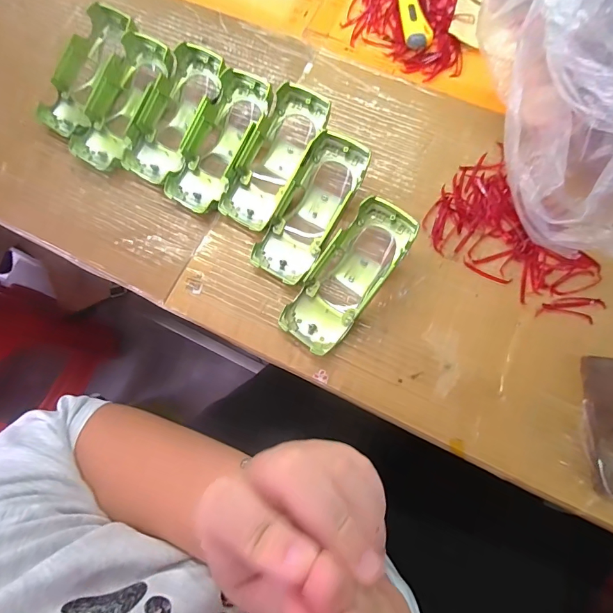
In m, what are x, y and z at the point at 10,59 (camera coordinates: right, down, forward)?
(-0.321, -0.268, 0.399)

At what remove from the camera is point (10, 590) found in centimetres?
17.7

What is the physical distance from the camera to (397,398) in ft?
1.024

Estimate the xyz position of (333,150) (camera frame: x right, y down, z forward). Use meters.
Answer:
(0.024, -0.140, 0.337)

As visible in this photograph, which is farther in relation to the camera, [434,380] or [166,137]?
[166,137]

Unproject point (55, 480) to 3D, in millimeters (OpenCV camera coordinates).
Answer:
(-172, 118, 262)

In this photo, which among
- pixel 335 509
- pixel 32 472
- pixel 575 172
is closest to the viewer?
pixel 335 509

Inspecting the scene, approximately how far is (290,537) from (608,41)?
329mm

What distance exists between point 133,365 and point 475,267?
1010 millimetres

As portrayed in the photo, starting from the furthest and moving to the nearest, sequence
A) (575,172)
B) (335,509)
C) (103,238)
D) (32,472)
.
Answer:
(103,238), (575,172), (32,472), (335,509)

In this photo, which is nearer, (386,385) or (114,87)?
(386,385)

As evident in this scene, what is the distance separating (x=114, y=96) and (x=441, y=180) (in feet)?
1.092

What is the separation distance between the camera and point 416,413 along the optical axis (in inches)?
12.17

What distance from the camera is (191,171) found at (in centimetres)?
35.8

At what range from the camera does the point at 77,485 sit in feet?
0.888

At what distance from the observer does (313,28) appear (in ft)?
1.344

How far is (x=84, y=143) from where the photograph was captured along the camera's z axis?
0.366 meters

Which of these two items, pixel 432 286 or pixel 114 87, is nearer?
pixel 432 286

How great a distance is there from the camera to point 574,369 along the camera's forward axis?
12.42 inches

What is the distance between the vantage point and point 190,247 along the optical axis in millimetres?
345

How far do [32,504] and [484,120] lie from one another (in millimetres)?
476

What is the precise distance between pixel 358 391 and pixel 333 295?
0.274ft

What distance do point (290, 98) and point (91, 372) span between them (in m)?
0.944
